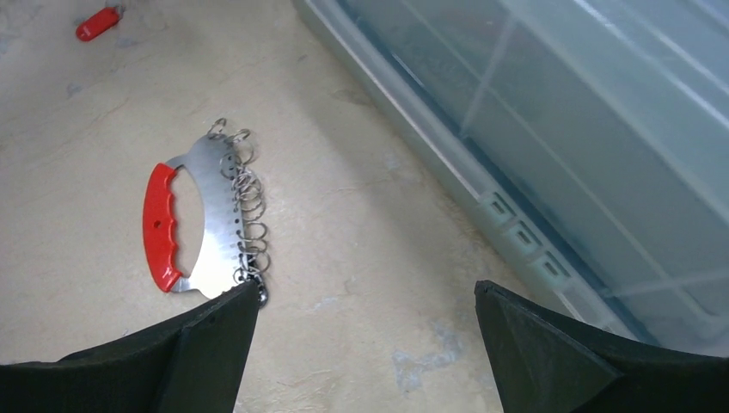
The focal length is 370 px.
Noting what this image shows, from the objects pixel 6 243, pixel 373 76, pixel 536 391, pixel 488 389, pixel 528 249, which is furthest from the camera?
pixel 6 243

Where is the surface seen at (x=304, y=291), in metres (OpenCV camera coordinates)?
(-0.054, 0.064, 0.300)

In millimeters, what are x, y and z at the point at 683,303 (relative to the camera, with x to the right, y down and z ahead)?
(130, 38, 153)

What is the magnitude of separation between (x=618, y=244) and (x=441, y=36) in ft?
0.41

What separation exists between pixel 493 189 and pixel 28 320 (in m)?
0.38

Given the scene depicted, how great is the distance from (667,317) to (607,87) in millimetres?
109

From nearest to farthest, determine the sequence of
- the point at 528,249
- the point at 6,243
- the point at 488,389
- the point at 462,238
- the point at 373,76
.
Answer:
1. the point at 528,249
2. the point at 373,76
3. the point at 488,389
4. the point at 462,238
5. the point at 6,243

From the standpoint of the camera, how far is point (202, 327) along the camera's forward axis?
9.7 cm

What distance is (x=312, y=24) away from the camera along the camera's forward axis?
14.26 inches

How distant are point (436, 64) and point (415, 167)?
138 mm

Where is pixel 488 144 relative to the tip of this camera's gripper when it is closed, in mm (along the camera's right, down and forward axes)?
(64, -62, 48)

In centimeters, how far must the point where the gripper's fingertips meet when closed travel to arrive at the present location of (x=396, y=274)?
15.6

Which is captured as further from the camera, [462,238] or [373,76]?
[462,238]

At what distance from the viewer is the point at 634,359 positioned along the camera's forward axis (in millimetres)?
63

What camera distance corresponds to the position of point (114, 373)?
0.06 m

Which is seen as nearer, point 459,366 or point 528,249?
point 528,249

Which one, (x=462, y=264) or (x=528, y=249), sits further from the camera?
(x=462, y=264)

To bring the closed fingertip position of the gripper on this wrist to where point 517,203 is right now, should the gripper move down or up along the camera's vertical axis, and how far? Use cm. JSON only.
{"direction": "up", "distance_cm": 3.0}

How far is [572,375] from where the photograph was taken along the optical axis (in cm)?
7.7

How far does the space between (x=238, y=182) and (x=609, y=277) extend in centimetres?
28.1

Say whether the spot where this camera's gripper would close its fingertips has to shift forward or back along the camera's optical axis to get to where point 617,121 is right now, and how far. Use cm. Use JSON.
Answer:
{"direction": "back", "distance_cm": 1.8}

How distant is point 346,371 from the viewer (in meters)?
0.28

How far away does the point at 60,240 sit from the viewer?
1.064ft

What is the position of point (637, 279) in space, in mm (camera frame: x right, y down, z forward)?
(119, 30, 165)

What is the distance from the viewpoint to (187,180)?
0.33 metres

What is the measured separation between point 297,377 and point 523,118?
0.781ft

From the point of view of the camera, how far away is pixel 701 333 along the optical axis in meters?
0.15
